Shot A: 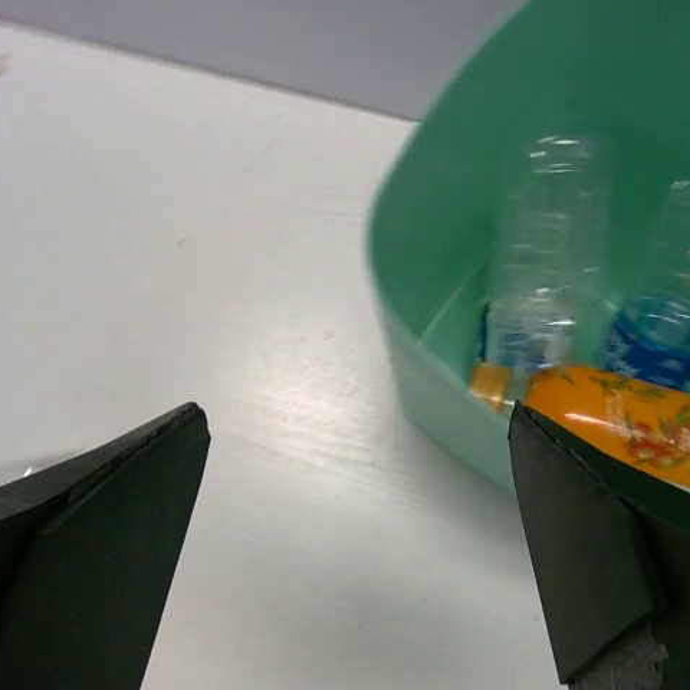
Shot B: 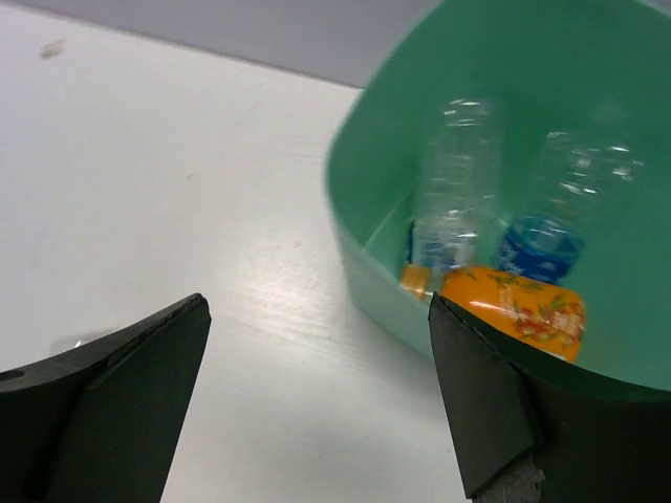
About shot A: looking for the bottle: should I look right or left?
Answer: Right.
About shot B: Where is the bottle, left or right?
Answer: Right.
